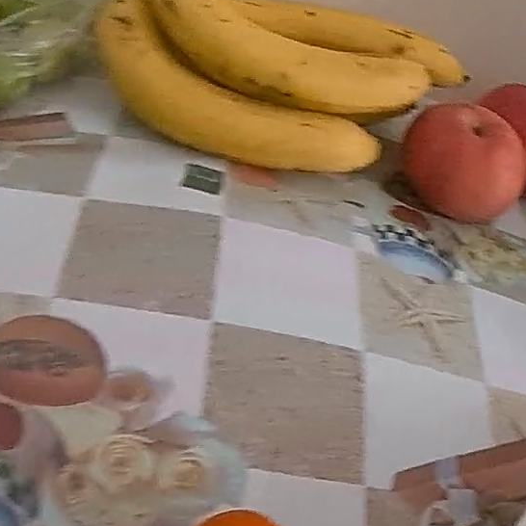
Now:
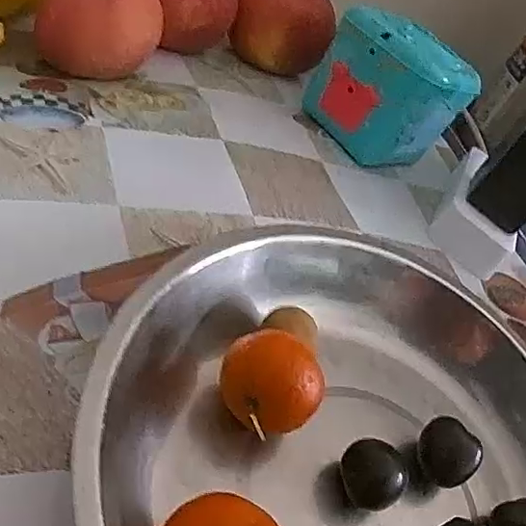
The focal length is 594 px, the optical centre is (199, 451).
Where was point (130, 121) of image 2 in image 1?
[490, 282]
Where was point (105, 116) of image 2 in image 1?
[469, 271]
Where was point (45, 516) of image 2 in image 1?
out of view
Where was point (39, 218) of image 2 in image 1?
[423, 386]
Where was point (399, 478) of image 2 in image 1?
out of view
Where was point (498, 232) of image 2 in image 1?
out of view
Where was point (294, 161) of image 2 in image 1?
out of view
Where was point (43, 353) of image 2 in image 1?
out of view
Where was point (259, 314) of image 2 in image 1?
out of view
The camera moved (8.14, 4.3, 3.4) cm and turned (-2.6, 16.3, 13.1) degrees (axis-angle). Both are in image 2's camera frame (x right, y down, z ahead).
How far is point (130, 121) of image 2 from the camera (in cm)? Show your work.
In image 1: (490, 282)
Lens distortion: too large to triangulate
Estimated depth: about 27.2 cm
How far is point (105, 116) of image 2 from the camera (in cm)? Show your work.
In image 1: (469, 271)
Lens distortion: too large to triangulate
Estimated depth: about 26.8 cm
